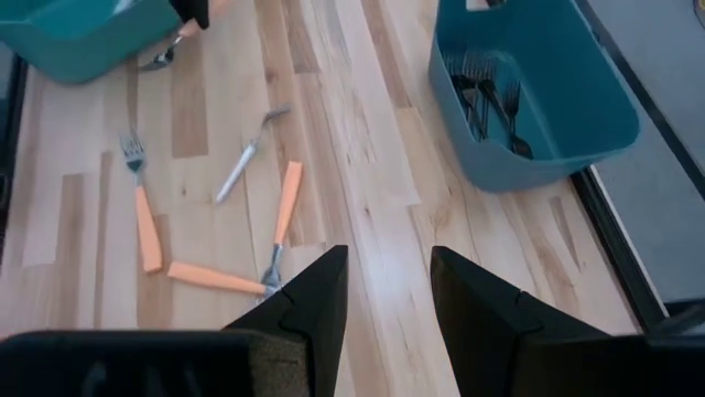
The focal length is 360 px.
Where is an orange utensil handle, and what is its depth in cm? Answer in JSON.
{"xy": [294, 170], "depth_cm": 46.5}
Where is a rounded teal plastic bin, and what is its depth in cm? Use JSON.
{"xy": [576, 117], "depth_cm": 48.4}
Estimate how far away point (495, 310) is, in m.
0.067
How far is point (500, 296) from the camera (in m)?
0.072
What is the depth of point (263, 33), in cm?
56.1
